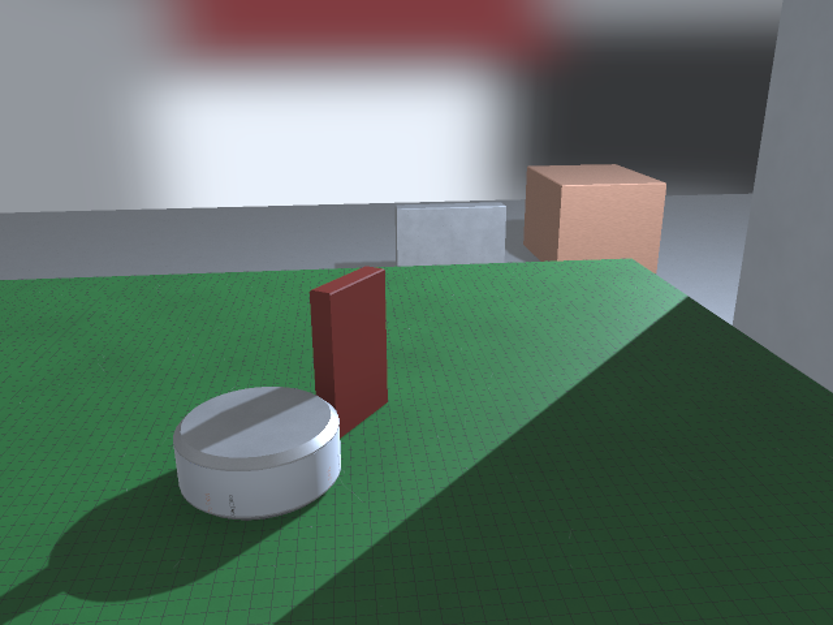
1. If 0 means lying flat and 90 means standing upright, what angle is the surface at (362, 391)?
approximately 90 deg
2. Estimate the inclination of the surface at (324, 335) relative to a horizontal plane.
approximately 90 deg
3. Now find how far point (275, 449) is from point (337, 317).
approximately 9 cm
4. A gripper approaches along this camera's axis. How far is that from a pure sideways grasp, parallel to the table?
approximately 20 deg
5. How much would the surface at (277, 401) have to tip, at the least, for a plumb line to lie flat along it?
approximately 90 deg
